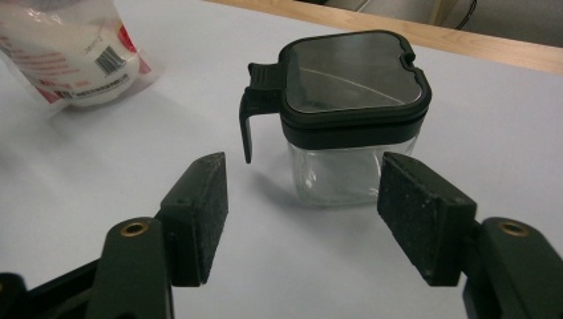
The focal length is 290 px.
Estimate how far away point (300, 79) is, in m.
0.150
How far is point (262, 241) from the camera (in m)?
0.192
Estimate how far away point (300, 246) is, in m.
0.186
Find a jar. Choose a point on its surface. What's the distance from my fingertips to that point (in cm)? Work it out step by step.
Where the fingertips would meet: at (303, 176), depth ≈ 11.2 cm
Jar: at (344, 88), depth ≈ 14.1 cm
Ahead = object depth - fingertip depth = 14.1 - 11.2 = 2.9 cm
Right of the fingertips ≈ 2.2 cm
Down from the fingertips ≈ -4.1 cm
Total distance = √(ahead² + right² + down²) = √(2.9² + 2.2² + (-4.1)²) = 5.5 cm
